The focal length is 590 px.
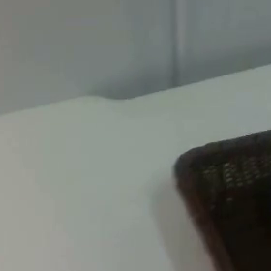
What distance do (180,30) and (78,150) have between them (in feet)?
0.70

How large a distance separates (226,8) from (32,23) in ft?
0.84

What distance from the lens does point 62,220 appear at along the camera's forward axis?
2.088 feet

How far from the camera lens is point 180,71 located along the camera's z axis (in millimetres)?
835

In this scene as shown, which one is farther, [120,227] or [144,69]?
[144,69]

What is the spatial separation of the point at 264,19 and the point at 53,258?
44.9 centimetres

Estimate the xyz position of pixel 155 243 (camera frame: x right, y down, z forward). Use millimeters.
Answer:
(20, 111, 606)

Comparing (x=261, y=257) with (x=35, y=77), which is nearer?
(x=261, y=257)

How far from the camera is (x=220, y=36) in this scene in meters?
0.82

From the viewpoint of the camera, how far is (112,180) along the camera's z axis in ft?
2.23

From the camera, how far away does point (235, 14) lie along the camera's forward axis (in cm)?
80.4

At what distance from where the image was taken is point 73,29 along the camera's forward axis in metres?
0.73

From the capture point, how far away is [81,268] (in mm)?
587

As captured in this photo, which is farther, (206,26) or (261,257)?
(206,26)

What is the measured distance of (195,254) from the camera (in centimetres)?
59.3

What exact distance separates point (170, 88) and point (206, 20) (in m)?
0.10

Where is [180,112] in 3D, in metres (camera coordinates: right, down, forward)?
(0.058, -0.029, 0.766)

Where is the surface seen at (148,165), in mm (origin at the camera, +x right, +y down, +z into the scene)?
(15, 35, 695)

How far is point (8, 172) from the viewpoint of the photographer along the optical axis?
0.70m

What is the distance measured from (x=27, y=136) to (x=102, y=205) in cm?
15.4

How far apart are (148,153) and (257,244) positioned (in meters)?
0.19
